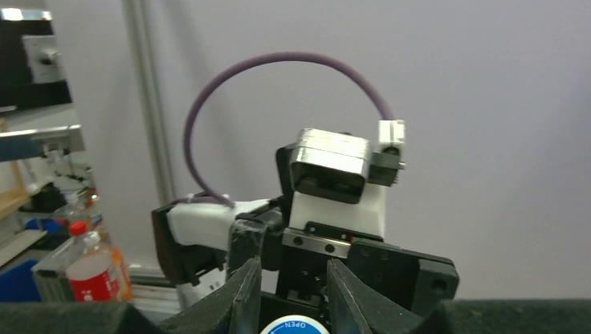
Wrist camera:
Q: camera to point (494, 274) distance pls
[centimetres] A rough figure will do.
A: 73 centimetres, roughly.
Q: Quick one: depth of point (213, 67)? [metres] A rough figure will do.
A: Looks like 0.69 metres.
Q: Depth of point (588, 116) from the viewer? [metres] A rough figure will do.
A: Around 0.59 metres.
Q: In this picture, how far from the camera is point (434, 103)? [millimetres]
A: 635 millimetres or so.
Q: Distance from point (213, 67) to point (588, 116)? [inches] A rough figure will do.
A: I get 27 inches.
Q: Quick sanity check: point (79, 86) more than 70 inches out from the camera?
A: No
